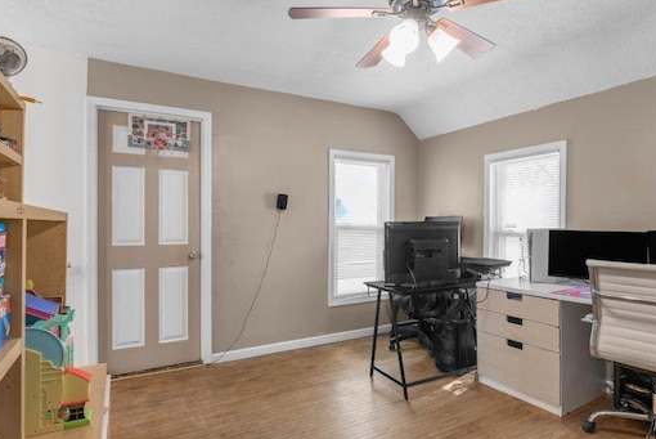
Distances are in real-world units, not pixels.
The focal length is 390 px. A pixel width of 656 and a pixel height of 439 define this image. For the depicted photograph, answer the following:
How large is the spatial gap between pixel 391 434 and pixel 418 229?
1.42 m

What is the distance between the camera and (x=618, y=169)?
293 centimetres

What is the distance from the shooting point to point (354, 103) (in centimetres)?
421

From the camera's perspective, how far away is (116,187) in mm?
3187

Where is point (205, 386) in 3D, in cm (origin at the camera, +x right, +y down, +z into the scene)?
(-95, 130, 303)

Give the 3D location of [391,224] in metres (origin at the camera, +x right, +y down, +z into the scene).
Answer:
(0.48, 0.04, 2.92)

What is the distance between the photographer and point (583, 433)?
2321mm

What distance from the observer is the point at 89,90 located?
3.06 m

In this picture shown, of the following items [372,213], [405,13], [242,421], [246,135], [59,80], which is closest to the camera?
[405,13]

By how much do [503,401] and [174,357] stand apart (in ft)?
8.77

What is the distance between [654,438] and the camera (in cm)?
203

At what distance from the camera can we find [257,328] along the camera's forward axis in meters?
3.71

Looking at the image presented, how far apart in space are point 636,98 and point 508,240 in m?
1.55

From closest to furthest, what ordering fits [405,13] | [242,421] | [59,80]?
[405,13]
[242,421]
[59,80]

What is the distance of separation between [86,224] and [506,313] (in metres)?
3.24

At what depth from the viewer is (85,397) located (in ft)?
4.60

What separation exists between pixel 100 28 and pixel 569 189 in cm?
373

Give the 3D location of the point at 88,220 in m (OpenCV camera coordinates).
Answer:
(-1.84, 0.01, 3.03)

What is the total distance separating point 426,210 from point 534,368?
231cm

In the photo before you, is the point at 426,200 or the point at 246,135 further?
the point at 426,200

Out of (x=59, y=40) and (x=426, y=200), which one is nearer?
(x=59, y=40)

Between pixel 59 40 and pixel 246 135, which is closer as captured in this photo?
pixel 59 40

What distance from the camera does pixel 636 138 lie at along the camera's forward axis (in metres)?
2.83
